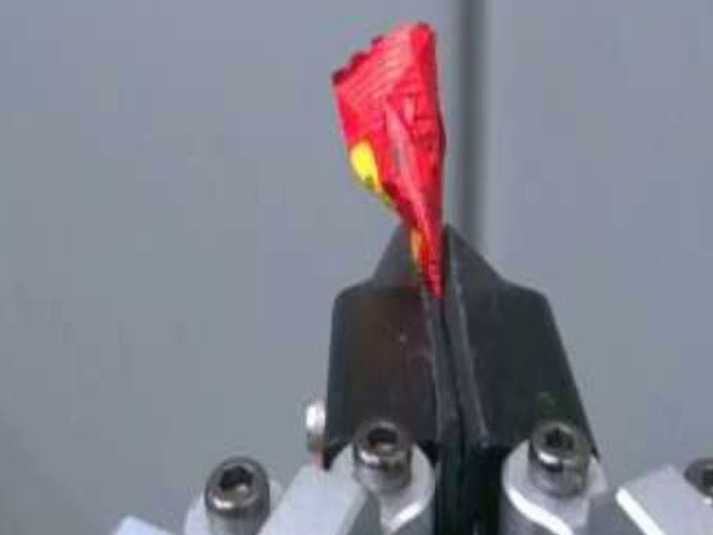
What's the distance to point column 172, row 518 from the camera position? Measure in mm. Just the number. 565
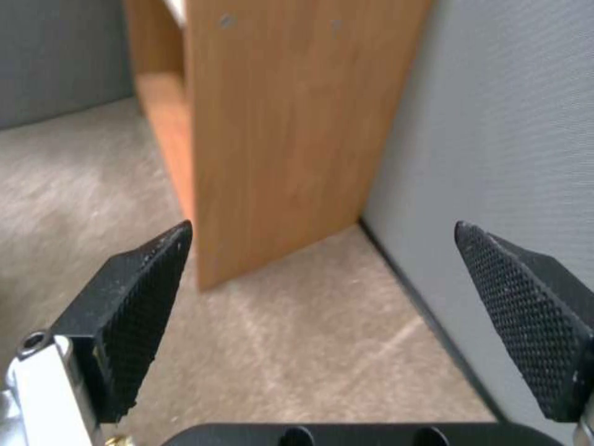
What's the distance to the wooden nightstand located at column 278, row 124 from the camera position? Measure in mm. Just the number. 365
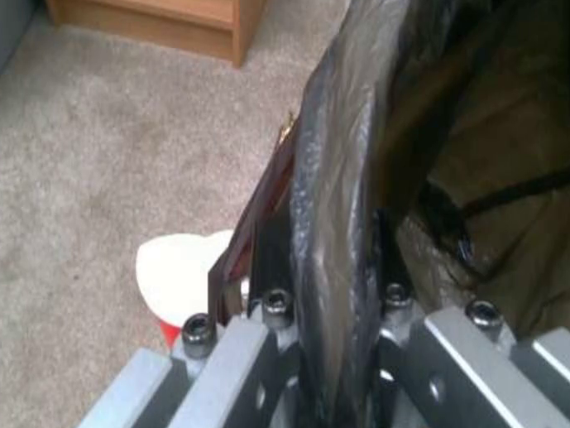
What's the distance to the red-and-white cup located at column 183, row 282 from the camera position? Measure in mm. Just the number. 417
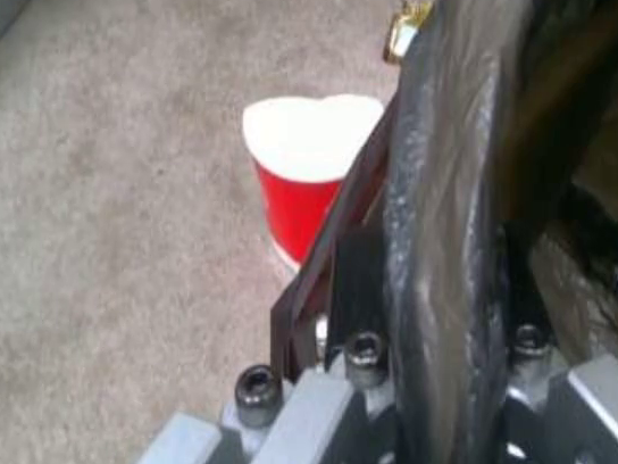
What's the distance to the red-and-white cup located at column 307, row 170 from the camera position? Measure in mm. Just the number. 511
